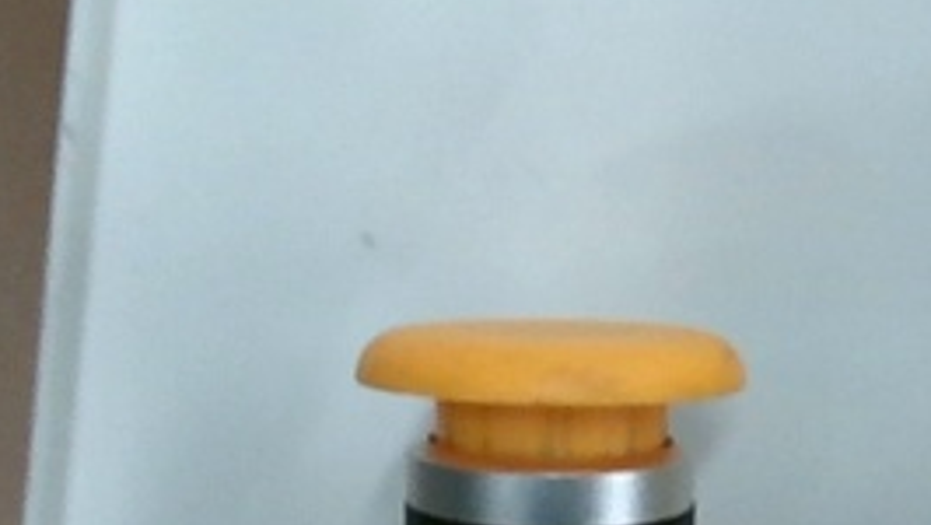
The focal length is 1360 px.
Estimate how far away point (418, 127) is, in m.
0.19
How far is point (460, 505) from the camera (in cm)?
14.2
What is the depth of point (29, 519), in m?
0.21
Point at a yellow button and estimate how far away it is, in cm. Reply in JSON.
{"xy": [530, 390], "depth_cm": 13.8}
